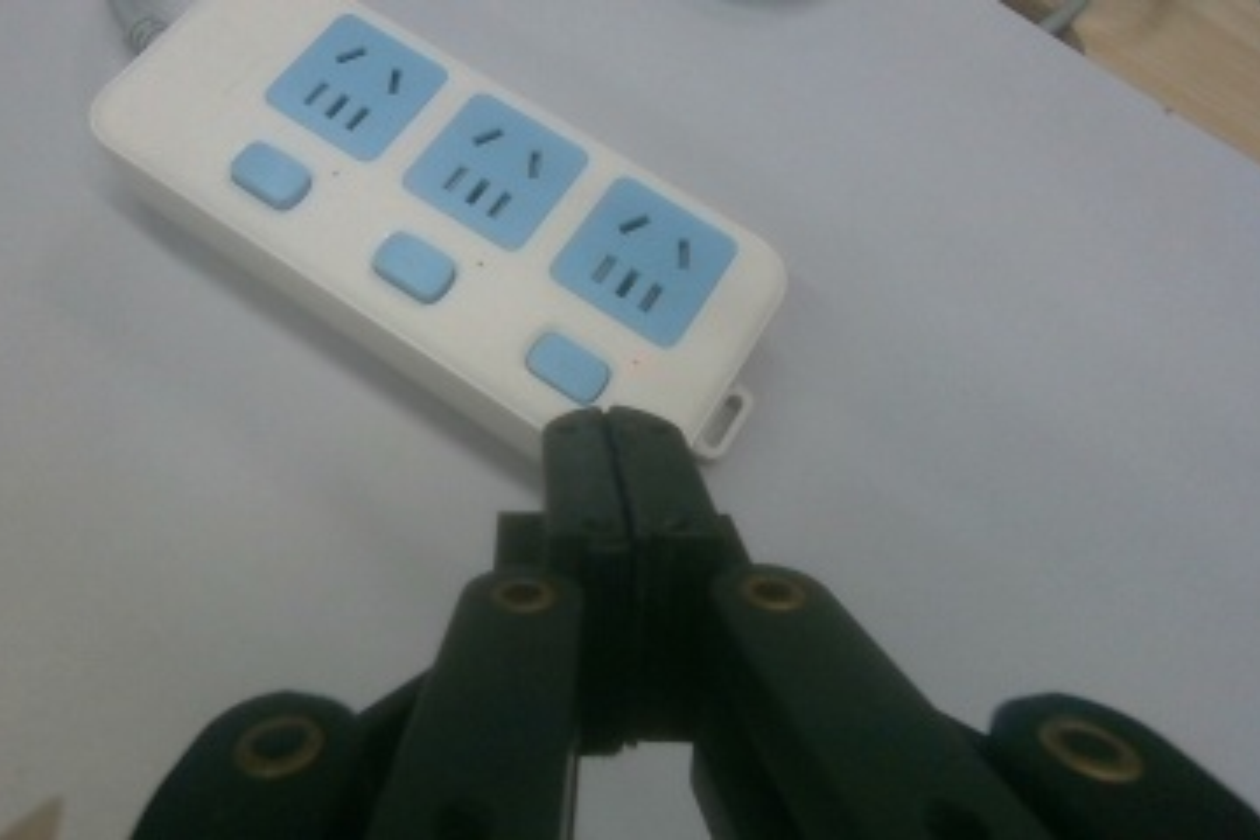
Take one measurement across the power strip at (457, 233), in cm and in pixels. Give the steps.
Physical span ~ 17.6 cm
Edges: (149, 49), (746, 407)
Span in the image = sqrt((746 - 149)**2 + (407 - 49)**2) = 696 px
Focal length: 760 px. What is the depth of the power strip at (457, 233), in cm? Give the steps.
Distance = focal length * physical span / span in the image = 760 * 17.6 / 696 = 19.2 cm
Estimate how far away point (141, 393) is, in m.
0.19
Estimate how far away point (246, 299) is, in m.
0.20
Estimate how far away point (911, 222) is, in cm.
22.1
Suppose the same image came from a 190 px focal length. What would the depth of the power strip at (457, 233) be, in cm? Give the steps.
Distance = focal length * physical span / span in the image = 190 * 17.6 / 696 = 4.8 cm
